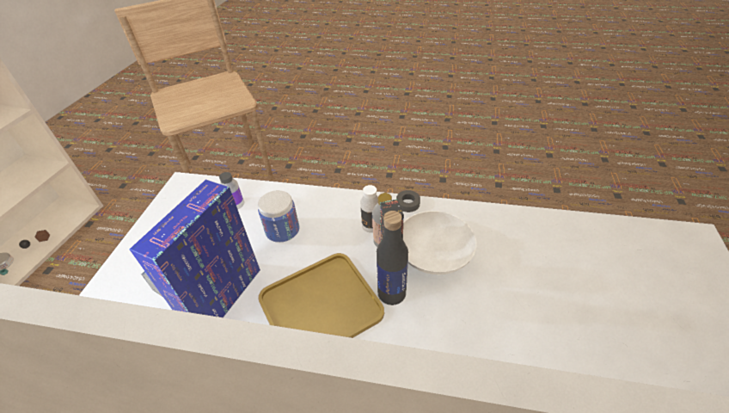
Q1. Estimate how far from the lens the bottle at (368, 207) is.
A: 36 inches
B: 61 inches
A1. A

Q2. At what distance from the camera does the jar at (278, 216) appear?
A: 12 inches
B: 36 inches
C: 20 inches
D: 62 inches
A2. B

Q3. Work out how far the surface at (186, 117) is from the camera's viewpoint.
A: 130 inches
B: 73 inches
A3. B

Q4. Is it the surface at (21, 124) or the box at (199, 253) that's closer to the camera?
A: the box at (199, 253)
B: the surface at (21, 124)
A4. A

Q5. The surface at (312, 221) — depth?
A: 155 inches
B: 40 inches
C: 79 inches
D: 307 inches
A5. B

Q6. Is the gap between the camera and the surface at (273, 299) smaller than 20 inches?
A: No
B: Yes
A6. A

